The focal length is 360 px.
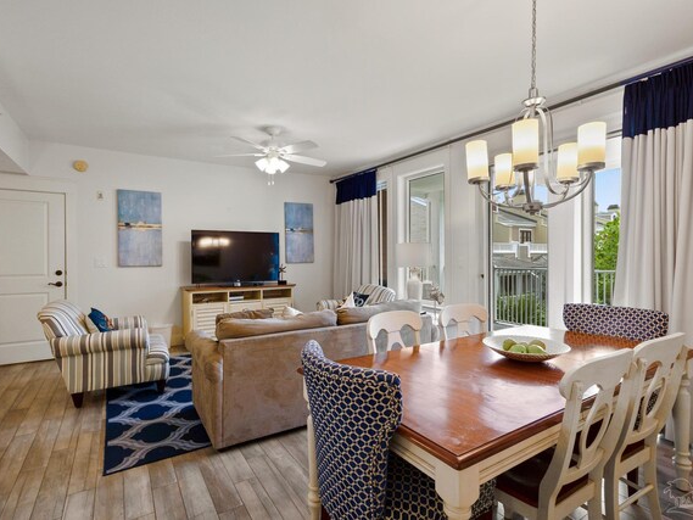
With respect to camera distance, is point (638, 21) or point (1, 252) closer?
point (638, 21)

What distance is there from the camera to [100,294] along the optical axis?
177 inches

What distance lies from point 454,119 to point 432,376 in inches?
111

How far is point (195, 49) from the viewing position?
2.31m

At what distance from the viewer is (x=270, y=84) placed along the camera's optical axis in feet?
9.17

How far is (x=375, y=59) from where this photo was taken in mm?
2442

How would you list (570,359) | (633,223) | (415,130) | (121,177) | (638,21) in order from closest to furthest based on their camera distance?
(570,359) → (638,21) → (633,223) → (415,130) → (121,177)

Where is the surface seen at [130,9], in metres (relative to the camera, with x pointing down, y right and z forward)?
(-1.35, -1.16, 1.94)

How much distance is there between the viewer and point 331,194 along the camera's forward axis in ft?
20.2

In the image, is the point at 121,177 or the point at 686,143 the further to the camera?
the point at 121,177

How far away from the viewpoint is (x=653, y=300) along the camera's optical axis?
2.50 metres

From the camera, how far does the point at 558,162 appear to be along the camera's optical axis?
1820 millimetres

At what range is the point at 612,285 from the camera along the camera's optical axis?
3.02 m

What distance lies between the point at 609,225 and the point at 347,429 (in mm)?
2941

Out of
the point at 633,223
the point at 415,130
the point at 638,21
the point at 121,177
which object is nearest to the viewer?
the point at 638,21

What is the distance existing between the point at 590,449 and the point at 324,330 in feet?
5.36

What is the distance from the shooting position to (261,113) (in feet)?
11.0

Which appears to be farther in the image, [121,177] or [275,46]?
[121,177]

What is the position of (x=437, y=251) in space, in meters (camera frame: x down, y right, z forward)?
(-0.11, 1.13, 4.54)

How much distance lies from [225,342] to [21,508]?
1.20m

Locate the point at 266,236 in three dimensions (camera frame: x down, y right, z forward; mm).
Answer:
(-345, -1193, 5388)

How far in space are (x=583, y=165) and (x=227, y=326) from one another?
6.80 feet

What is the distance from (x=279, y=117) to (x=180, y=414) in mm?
2708
